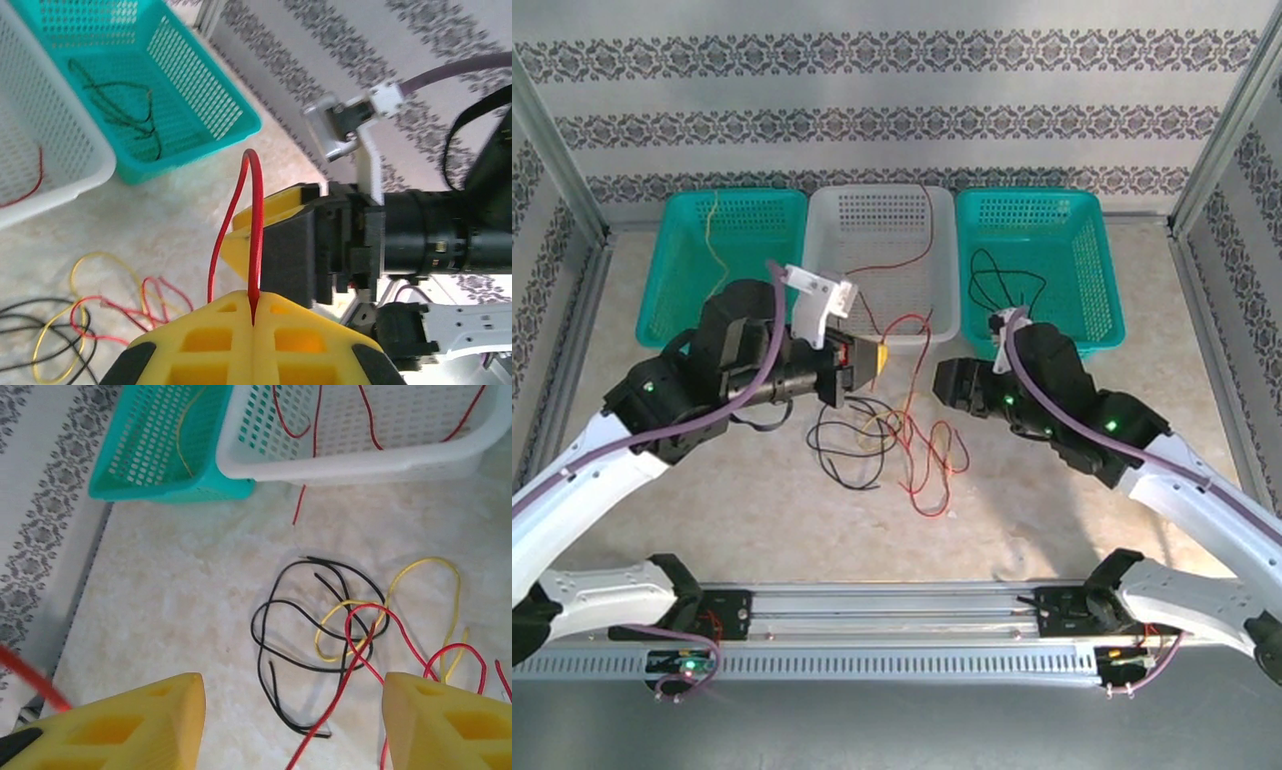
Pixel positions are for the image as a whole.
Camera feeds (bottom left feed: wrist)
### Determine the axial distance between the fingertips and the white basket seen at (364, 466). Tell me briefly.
Around 19.1 cm forward.

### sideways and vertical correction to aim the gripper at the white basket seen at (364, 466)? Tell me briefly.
Just 5.3 cm to the right and 1.7 cm up.

